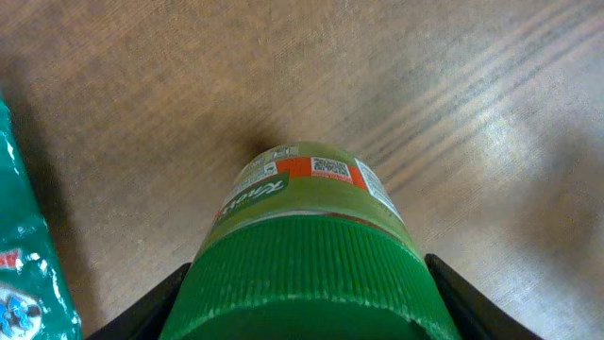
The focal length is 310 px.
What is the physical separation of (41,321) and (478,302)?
0.575ft

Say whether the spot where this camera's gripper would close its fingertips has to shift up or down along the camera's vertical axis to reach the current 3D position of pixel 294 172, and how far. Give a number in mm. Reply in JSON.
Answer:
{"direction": "up", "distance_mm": 33}

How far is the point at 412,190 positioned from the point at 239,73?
0.356ft

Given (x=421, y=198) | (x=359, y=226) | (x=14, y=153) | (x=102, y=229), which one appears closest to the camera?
(x=359, y=226)

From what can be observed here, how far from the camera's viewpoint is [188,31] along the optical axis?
13.4 centimetres

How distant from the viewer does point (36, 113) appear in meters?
0.133

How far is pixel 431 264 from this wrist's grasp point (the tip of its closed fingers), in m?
0.039

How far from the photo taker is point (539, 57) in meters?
0.160

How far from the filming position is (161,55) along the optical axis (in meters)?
0.135

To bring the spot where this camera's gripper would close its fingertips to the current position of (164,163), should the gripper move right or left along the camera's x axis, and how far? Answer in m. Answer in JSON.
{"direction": "left", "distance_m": 0.065}

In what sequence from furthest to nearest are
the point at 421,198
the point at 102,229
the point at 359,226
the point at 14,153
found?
the point at 421,198 → the point at 102,229 → the point at 14,153 → the point at 359,226

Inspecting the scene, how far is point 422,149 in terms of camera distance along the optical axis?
16.2 cm

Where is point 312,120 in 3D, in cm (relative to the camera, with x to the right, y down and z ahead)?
(0.5, -2.5, 15.1)

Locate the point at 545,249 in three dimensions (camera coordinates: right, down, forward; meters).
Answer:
(0.152, 0.049, 0.190)

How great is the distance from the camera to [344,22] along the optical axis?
0.467 ft

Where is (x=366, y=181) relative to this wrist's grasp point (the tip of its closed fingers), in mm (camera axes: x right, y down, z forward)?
(21, -30, 1)

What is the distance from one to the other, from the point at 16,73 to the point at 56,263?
0.279 ft

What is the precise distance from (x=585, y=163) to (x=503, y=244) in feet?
0.219

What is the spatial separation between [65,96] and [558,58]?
244 millimetres

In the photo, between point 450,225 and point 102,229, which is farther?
point 450,225

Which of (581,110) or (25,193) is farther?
(581,110)

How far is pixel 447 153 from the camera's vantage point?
0.165 meters

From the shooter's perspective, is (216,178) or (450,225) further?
(450,225)

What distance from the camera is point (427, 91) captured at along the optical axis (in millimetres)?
155

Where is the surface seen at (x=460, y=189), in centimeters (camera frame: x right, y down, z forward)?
(8.8, 1.0, 17.1)

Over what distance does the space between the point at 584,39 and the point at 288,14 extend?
158 mm

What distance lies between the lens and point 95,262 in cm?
15.2
